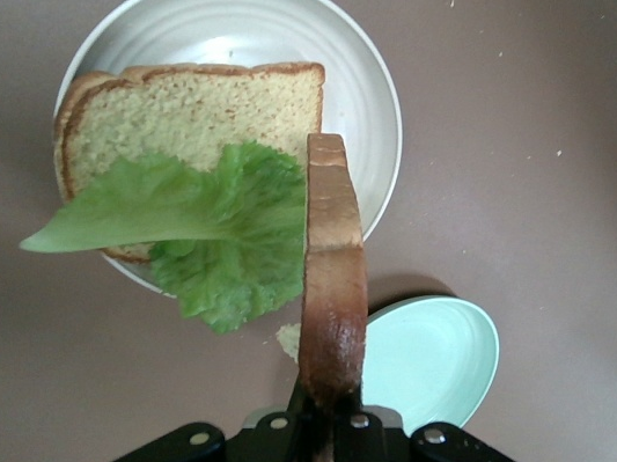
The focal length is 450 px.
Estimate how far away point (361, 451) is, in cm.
10.1
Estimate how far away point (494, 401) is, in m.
0.53
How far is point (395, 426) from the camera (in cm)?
12.7
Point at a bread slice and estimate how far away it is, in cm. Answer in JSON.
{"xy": [183, 111], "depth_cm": 23.5}
